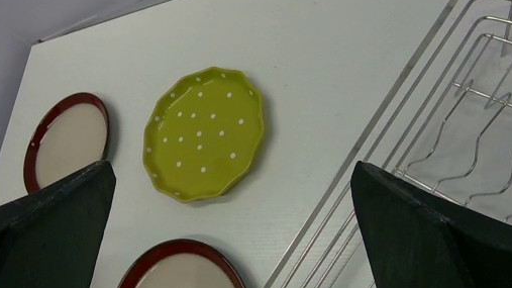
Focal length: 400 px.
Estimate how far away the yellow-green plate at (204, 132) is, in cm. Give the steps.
Actual size ≈ 19.4 cm
Edge pixels: (173, 197), (236, 70)
Size in pixels = √((236 − 173)² + (197 − 70)²) = 142 px
Depth = focal length × actual size ÷ size in pixels = 400 × 19.4 ÷ 142 = 54.6 cm
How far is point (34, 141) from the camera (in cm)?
72.5
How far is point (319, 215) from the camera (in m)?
0.444
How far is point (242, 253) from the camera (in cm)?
47.0
